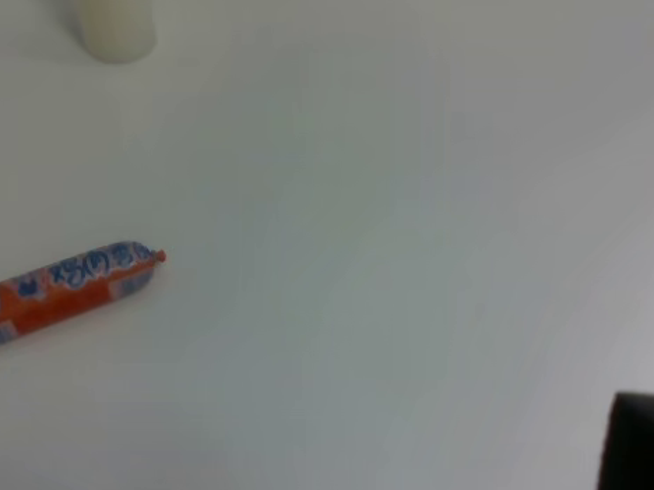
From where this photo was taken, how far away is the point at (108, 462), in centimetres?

Estimated at 38.6 centimetres.

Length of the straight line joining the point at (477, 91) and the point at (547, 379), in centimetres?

My estimate is 20.4 centimetres.

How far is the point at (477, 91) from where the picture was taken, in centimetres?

I'd estimate 54.3 centimetres.

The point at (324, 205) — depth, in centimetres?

Around 48.4 centimetres.

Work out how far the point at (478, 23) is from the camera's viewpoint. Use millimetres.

I'd say 584 millimetres.

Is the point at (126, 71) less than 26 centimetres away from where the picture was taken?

No.

